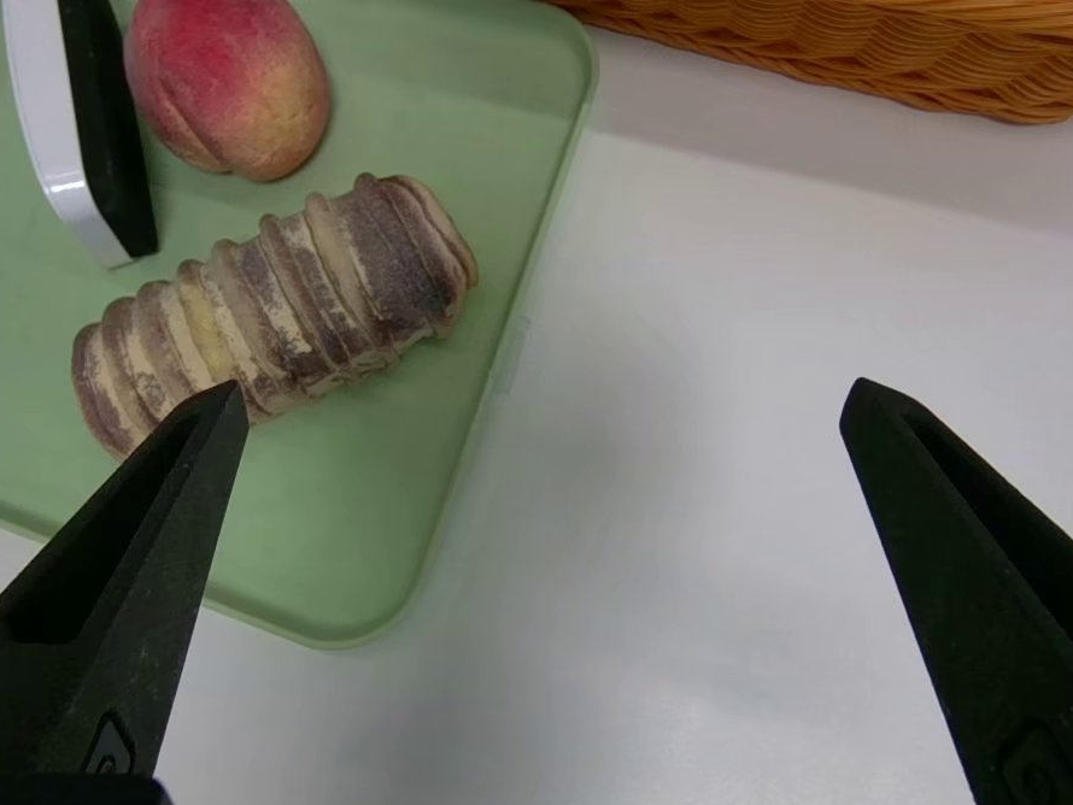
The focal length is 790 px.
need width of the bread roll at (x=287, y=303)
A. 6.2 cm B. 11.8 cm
A
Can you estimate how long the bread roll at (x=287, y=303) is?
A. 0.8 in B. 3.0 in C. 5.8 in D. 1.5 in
C
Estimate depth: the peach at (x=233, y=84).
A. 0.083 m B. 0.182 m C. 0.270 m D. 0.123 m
C
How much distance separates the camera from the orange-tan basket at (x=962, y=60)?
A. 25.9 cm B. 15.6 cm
A
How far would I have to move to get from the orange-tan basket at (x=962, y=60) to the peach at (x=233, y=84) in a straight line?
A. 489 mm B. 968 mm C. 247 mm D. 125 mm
C
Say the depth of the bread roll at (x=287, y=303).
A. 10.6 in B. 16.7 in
A
